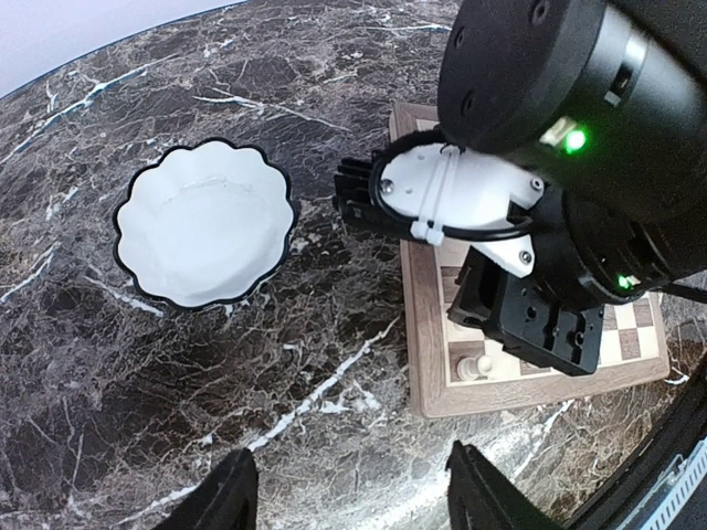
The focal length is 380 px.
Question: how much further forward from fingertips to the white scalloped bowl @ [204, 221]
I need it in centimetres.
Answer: 22.2 cm

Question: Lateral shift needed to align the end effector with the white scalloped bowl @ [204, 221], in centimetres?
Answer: Left 11.8 cm

